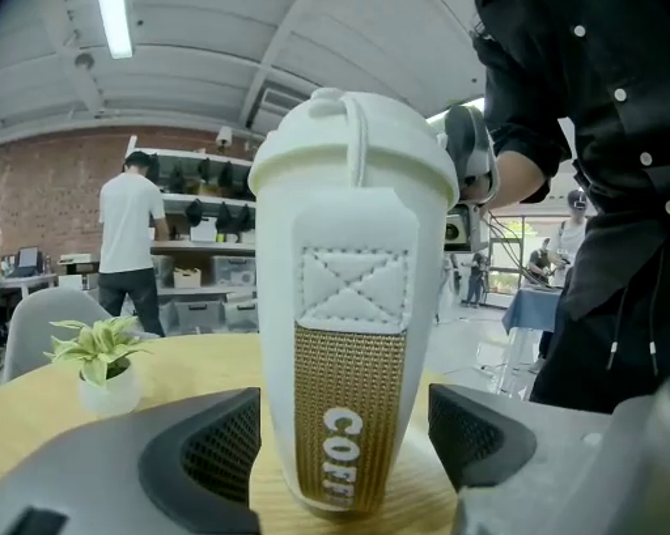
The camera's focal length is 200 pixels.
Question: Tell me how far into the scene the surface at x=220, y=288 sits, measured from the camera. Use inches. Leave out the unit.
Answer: 71.0

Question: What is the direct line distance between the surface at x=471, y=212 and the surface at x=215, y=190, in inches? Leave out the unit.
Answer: 87.0

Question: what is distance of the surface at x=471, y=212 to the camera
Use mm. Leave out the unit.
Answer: 171

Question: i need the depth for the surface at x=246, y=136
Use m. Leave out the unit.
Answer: 2.382

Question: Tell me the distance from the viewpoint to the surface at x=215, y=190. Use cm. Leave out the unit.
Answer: 179.2

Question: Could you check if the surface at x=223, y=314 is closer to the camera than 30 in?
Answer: No.

